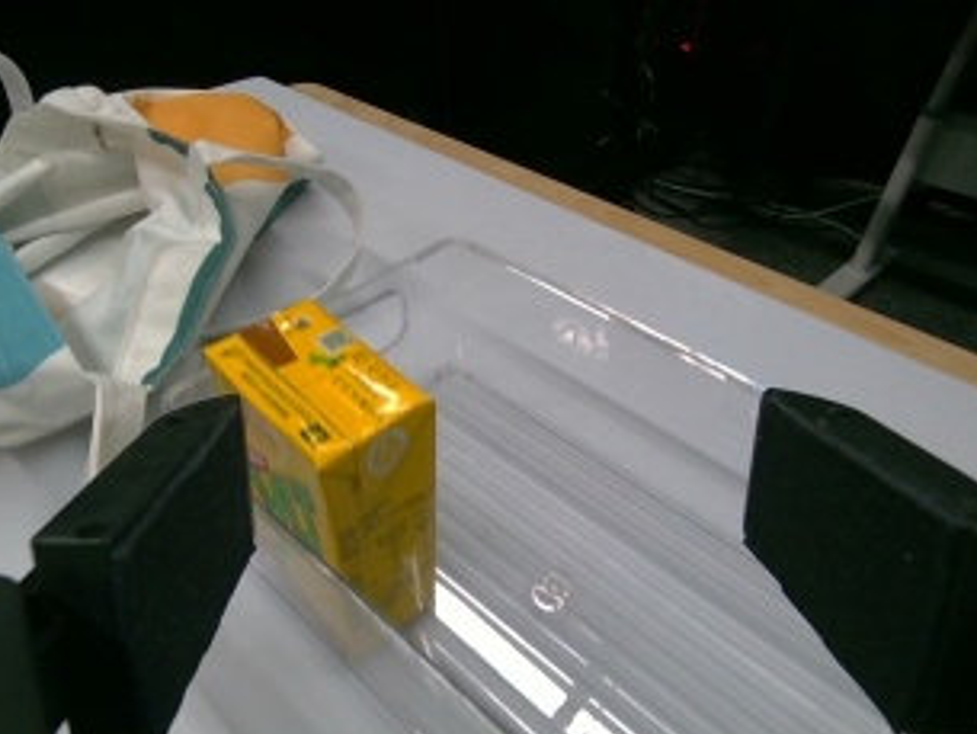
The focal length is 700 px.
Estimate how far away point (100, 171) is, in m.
0.453
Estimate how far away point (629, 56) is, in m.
1.765
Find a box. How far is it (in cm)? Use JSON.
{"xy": [334, 447], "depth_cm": 18.3}
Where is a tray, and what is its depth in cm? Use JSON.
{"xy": [597, 482], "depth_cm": 32.3}
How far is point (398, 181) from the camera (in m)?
0.546
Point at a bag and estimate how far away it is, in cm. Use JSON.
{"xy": [4, 290], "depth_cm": 29.4}
